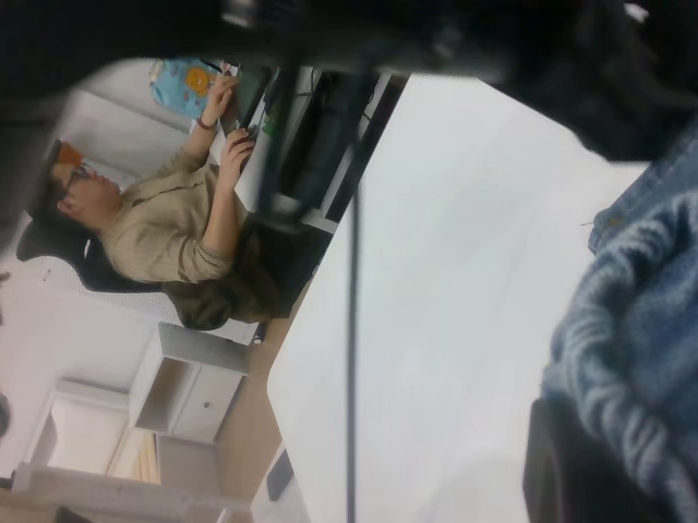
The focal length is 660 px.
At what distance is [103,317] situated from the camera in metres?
3.23

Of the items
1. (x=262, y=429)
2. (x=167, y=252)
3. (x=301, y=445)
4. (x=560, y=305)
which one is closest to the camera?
(x=560, y=305)

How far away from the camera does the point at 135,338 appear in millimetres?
3333

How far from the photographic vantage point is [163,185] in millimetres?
2200

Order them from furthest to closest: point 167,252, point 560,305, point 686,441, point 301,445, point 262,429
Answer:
1. point 262,429
2. point 167,252
3. point 301,445
4. point 560,305
5. point 686,441

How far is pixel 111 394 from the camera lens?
3.46 metres

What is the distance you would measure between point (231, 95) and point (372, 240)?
1.60 meters

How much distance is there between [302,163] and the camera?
171.3cm

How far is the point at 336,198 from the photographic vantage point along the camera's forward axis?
1.77m

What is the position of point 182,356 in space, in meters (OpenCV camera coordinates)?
(-0.759, 0.428, 3.160)

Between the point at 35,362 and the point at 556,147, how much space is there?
330.1 cm

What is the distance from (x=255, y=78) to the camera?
6.454 ft

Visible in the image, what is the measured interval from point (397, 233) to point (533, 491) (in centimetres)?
56.5

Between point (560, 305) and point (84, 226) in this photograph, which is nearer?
point (560, 305)

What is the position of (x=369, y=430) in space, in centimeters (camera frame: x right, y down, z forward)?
(2.4, 15.0, 60.9)

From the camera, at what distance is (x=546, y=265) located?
47.8 centimetres

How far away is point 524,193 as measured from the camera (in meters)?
0.53

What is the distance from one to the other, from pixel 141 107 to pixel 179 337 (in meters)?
1.10

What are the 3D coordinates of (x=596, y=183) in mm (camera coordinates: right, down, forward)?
(176, -58, 463)

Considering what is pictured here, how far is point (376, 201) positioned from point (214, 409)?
2.83m

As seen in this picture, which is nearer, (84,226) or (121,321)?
(84,226)

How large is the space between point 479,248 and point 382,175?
0.24 m

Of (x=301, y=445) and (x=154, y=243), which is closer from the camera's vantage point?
(x=301, y=445)
